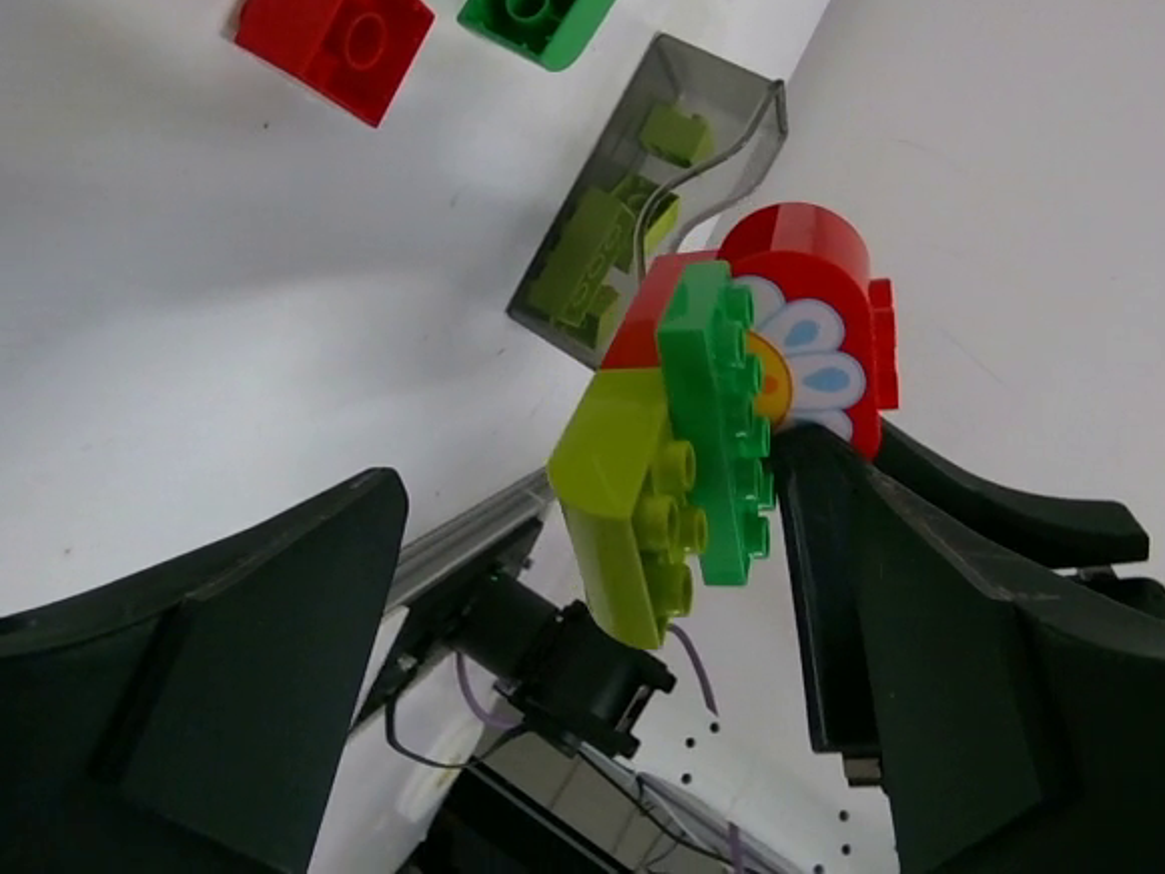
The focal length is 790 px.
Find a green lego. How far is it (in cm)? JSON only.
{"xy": [710, 371], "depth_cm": 14.4}
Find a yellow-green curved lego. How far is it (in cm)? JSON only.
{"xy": [622, 474], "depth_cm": 13.5}
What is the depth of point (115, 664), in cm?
7.3
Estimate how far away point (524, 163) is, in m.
0.322
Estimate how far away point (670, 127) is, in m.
0.401
